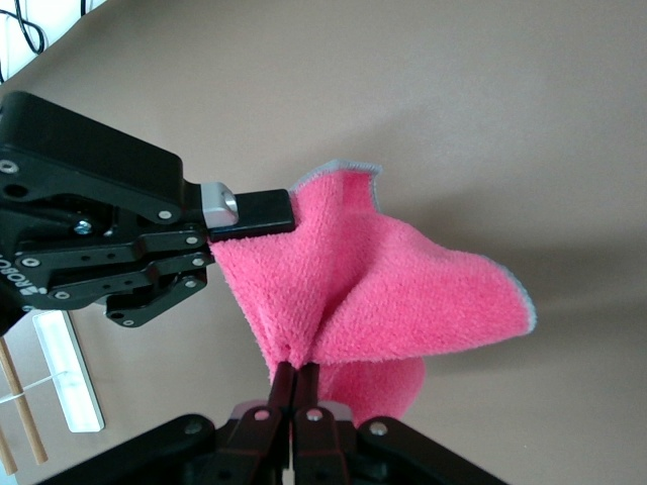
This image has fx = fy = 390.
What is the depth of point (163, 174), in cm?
19.4
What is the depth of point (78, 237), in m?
0.192
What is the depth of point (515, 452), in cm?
39.3
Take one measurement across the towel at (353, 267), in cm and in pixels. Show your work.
True size ≈ 12.2 cm
Edges: (297, 182), (424, 374)
Size in the image = √((424 − 297)² + (374 − 182)²) = 230 px
